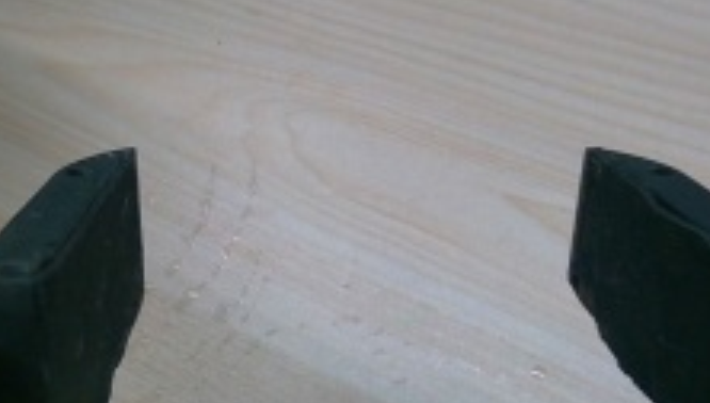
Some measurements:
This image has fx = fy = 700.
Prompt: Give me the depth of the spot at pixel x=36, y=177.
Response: 19.7cm

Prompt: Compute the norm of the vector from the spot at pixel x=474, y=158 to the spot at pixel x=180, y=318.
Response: 9.6cm

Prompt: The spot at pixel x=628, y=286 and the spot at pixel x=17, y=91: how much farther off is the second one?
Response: 12.8cm

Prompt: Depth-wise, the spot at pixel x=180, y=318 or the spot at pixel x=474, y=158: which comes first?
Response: The spot at pixel x=180, y=318

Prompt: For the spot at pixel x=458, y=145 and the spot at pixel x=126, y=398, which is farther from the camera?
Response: The spot at pixel x=458, y=145

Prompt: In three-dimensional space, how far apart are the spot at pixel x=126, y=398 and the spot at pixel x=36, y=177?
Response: 7.7cm

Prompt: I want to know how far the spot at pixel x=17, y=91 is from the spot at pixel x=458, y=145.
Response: 14.4cm

